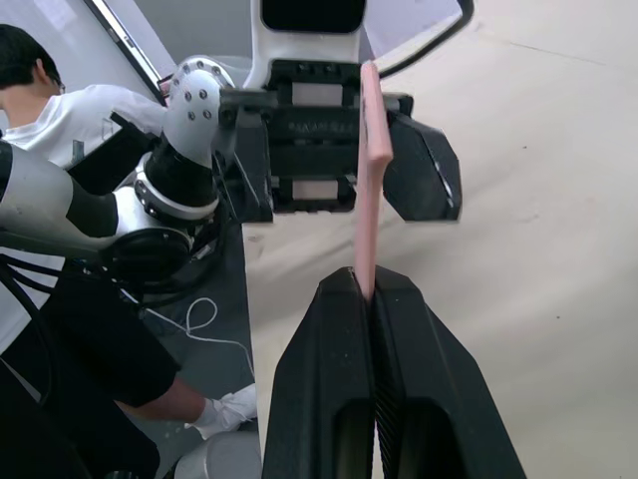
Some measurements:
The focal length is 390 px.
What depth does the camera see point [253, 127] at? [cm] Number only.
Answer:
14.0
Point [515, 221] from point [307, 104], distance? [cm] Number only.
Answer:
19.9
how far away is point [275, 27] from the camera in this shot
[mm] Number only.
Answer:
158
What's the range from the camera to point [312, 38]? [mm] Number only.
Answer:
164
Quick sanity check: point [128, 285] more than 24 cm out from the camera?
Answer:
yes
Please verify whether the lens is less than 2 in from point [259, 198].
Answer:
no
